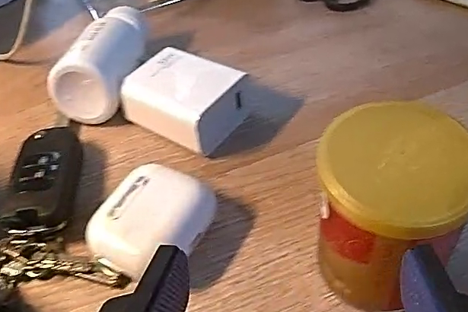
What's the minimum gripper opening that fits around the white charger block at (185,97)?

about 0.066 m

I need to know which of the white charger block at (185,97) and the yellow lid is farther from the camera.

the white charger block

How far from the yellow lid at (400,170) is the white bottle at (83,84)?

about 0.172 m

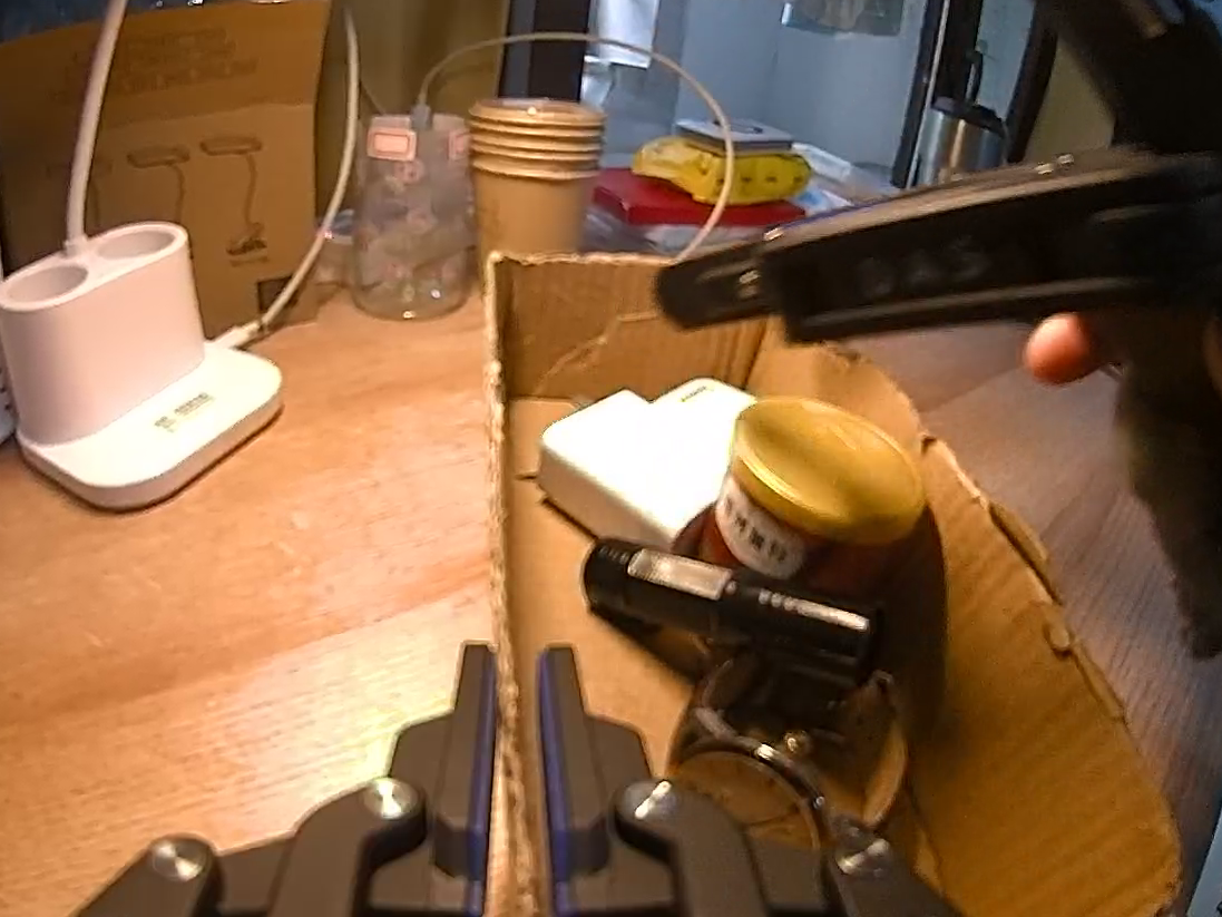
What's the minimum gripper opening that fits around the black cylindrical tube at (780,621)?

about 0.019 m

I need to know which of the round yellow lid and the white rectangular charger block at (637,469) is farther from the camera.

the white rectangular charger block

How far from the round yellow lid at (817,465) is the white rectangular charger block at (637,469)?

about 0.061 m

